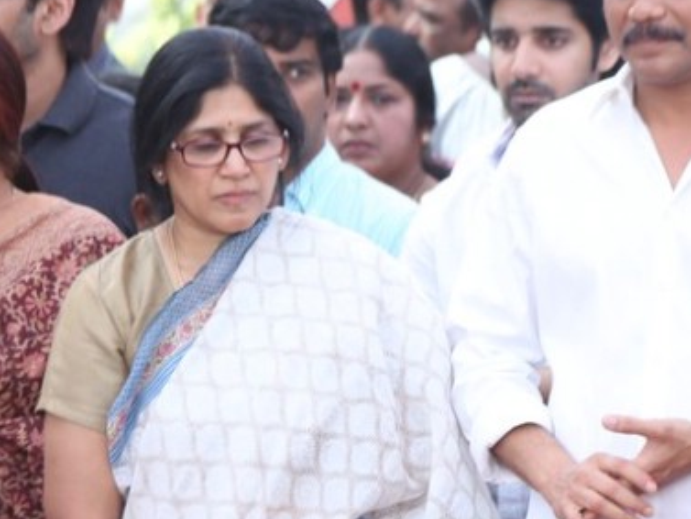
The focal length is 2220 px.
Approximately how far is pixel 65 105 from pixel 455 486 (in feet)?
4.71

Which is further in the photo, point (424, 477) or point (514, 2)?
point (514, 2)

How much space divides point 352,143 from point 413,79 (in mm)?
219

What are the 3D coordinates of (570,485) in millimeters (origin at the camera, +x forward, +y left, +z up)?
(3415, -348, -348)

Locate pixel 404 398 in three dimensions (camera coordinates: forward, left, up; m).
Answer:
(3.78, -0.10, -0.24)

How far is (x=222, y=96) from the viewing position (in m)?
3.73

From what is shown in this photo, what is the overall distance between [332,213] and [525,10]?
0.60m

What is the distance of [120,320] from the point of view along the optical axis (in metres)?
3.76

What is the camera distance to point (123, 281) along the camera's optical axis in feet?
12.5

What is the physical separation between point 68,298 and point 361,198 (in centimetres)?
111

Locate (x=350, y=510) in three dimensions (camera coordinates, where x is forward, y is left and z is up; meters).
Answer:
(3.67, -0.01, -0.42)

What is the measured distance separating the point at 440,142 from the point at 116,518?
10.8 feet

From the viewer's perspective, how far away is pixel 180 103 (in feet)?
12.2

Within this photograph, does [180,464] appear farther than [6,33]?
No

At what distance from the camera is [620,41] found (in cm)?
358

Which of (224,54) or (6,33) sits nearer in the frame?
(224,54)

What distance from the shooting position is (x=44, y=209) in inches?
161

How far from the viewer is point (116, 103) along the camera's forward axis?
481 cm

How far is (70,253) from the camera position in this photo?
403 cm

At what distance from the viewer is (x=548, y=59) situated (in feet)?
15.5

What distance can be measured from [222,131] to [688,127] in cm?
77
